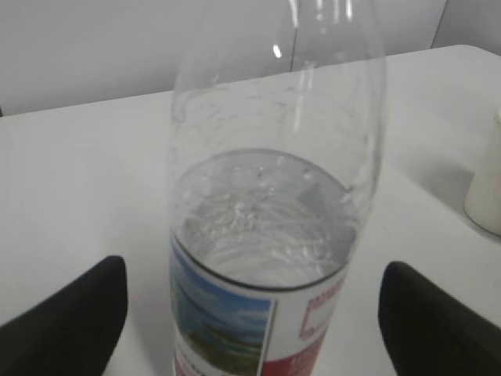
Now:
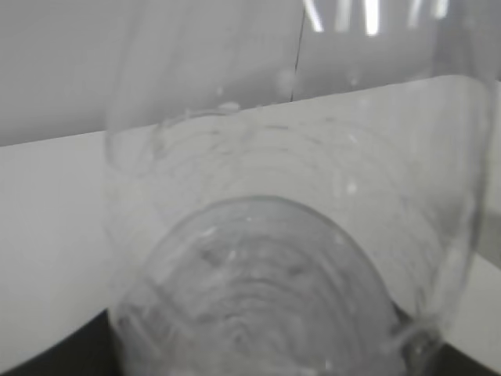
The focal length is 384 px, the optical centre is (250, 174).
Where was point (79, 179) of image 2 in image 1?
[106, 142]
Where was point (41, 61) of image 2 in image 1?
[67, 36]
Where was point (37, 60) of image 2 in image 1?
[64, 35]
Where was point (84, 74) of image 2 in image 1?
[106, 47]
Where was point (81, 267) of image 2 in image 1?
[116, 212]
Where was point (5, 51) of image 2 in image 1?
[36, 27]
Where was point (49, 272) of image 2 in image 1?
[90, 216]
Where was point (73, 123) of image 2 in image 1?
[96, 93]
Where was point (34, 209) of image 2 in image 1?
[71, 166]
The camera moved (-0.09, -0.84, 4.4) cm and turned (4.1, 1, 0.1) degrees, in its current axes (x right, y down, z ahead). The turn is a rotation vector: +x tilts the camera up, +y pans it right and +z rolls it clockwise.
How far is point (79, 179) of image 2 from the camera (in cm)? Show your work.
Same point in image 1: (106, 142)
Lens distortion: small
Without the rotation = (106, 142) rotated by (-4.1, -1, -0.1) degrees = (99, 170)
Parallax in x = 99 - 79 = 20 px
Pixels from centre = 99 - 250 = -151 px
Depth = (focal length · move right - pixels from centre · move ahead) / parallax = (384 · (-0.09) - (-151) · 4.4) / 20 = (-34.56 - (-664.4)) / 20 = 629.84 / 20 = 31.5 cm
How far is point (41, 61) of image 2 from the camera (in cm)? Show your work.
Same point in image 1: (67, 36)
Lens distortion: small
Without the rotation = (67, 36) rotated by (-4.1, -1, -0.1) degrees = (63, 66)
Parallax in x = 63 - 41 = 22 px
Pixels from centre = 63 - 250 = -187 px
Depth = (focal length · move right - pixels from centre · move ahead) / parallax = (384 · (-0.09) - (-187) · 4.4) / 22 = (-34.56 - (-822.8)) / 22 = 788.24 / 22 = 35.8 cm
